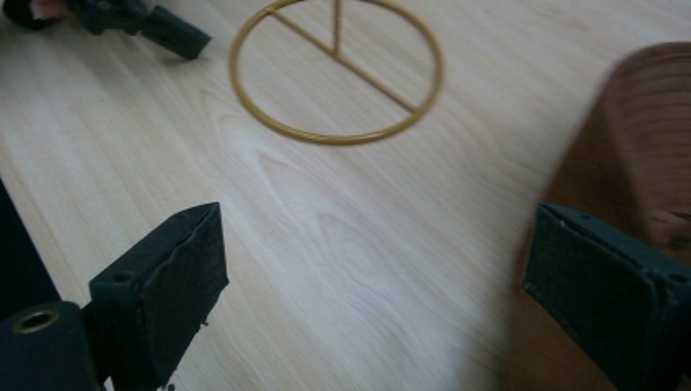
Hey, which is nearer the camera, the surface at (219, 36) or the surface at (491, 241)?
The surface at (491, 241).
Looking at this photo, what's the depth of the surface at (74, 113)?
Around 240 mm.
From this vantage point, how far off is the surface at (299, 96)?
Around 259 mm.
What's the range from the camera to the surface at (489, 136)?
Around 248 mm.
